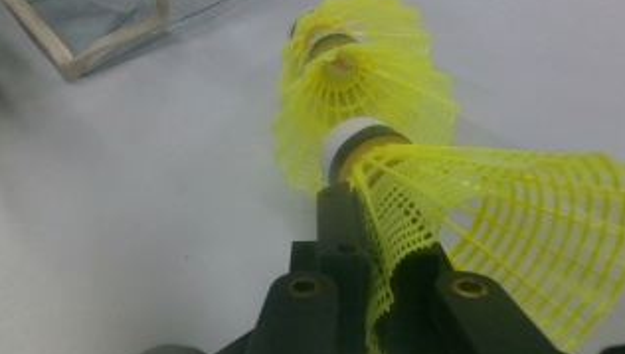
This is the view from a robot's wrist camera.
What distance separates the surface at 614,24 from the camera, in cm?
22.0 cm
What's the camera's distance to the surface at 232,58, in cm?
24.6 cm
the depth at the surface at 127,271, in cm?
16.4 cm
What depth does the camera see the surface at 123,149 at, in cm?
20.9 cm
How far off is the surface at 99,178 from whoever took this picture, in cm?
19.9 cm
